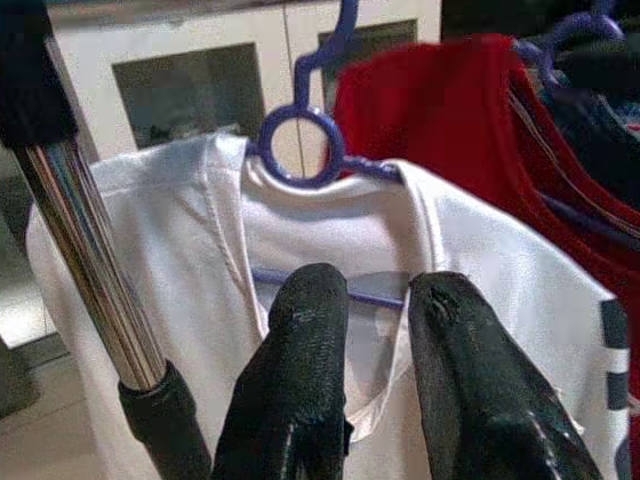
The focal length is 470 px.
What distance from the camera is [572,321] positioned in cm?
21.7

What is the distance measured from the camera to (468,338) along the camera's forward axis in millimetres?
69

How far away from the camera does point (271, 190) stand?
9.02 inches

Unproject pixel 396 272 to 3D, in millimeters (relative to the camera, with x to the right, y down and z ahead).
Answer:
(37, 16, 225)

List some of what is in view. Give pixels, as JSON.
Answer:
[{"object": "white shirt", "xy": [484, 288]}]

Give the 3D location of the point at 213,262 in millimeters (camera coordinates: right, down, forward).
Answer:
(-54, 11, 237)

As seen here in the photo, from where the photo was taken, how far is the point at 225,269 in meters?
0.24

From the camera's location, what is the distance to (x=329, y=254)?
0.751 ft

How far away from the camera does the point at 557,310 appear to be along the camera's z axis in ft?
0.72

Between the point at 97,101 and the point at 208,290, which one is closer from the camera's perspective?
the point at 208,290

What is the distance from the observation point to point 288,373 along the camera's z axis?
0.07 meters

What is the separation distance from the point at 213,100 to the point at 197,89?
36mm

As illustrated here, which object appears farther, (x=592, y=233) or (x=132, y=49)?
(x=132, y=49)

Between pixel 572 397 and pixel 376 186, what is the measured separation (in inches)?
5.58

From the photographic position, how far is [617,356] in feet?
0.69

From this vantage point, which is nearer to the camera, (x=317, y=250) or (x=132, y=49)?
(x=317, y=250)

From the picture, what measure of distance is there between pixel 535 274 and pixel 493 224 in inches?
1.28

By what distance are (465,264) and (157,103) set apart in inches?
27.97
